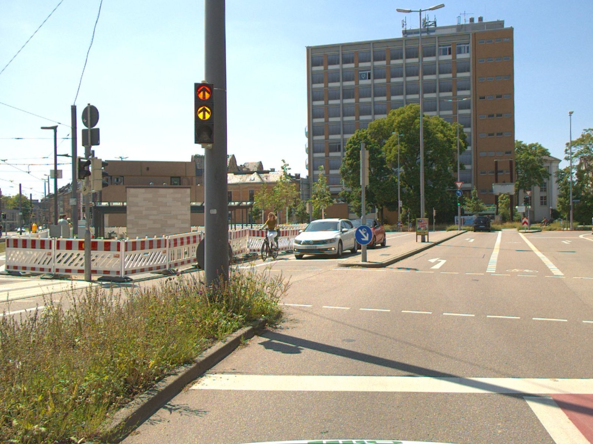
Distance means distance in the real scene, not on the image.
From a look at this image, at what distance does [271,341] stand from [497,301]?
5.33m

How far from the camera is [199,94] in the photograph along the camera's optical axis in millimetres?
8270

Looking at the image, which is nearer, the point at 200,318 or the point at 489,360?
the point at 489,360

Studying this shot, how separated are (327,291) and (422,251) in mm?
14397

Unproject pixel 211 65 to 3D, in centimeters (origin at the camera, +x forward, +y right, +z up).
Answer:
(858, -122, 213)

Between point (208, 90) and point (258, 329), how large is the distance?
3171mm

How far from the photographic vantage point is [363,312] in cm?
978

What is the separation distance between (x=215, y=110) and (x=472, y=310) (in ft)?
17.3

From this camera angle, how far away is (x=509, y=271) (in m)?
17.0

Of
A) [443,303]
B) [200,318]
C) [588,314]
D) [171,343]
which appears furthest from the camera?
[443,303]

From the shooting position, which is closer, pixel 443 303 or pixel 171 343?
pixel 171 343

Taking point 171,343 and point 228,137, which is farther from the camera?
point 228,137

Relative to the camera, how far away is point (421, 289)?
13.0m

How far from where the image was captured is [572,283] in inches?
551

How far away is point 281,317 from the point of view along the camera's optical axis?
9.15 metres

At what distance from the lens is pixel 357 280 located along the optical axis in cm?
1472

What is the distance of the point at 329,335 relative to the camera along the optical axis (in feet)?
25.6

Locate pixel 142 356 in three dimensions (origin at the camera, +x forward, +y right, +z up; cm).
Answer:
(516, -131, -109)

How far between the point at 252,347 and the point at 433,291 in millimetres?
6421

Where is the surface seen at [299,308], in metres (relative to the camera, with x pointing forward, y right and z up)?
(10.14, 0.05, -1.40)

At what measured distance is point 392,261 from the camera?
751 inches

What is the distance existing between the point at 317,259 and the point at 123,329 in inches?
677

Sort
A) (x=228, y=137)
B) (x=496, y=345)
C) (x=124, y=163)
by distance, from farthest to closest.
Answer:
(x=124, y=163) > (x=228, y=137) > (x=496, y=345)
